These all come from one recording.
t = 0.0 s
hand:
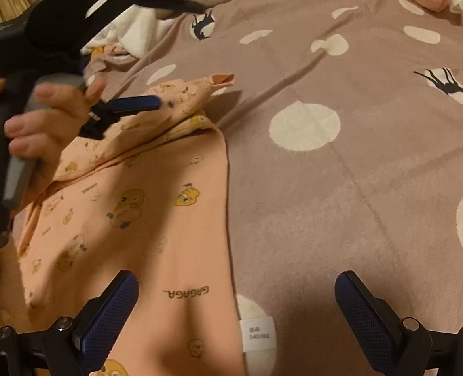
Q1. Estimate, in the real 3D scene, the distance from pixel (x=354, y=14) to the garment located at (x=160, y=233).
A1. It comes to 46.8 cm.

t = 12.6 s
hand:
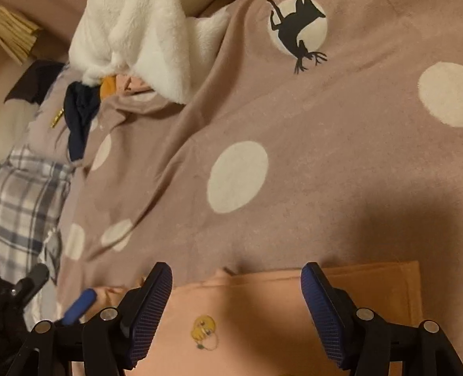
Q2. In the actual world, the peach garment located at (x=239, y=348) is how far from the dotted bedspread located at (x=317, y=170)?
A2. Around 11.9 cm, point to point.

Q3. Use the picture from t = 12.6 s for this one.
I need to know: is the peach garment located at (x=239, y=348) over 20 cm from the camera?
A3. no

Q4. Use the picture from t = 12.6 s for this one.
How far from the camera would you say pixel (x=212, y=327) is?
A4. Around 13.0 cm.

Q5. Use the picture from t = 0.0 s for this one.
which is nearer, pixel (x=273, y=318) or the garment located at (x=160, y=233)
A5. Closer: pixel (x=273, y=318)

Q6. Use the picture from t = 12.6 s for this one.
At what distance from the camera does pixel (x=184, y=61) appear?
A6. The depth is 23.3 cm.

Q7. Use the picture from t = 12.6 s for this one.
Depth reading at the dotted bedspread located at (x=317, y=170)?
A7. Estimated at 15.4 cm.

